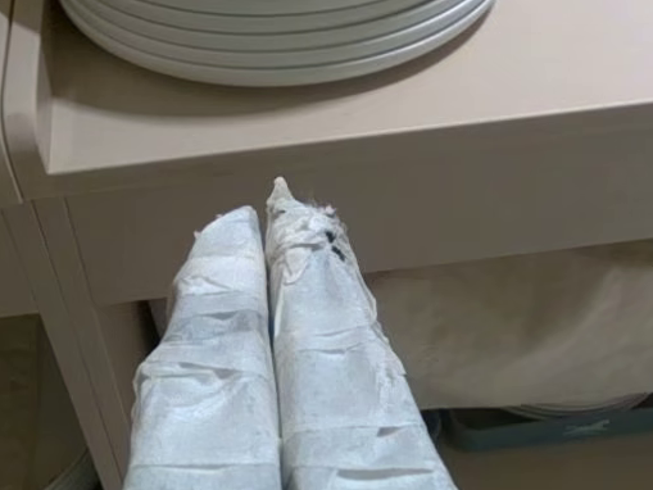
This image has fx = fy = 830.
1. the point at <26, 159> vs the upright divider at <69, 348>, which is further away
The upright divider at <69, 348>
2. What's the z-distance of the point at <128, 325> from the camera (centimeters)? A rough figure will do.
46 centimeters
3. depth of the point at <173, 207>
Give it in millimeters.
368 millimeters
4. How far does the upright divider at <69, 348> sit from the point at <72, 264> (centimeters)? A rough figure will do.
7 centimeters
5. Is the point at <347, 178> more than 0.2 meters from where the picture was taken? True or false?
True
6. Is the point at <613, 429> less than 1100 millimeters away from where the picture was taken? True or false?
True
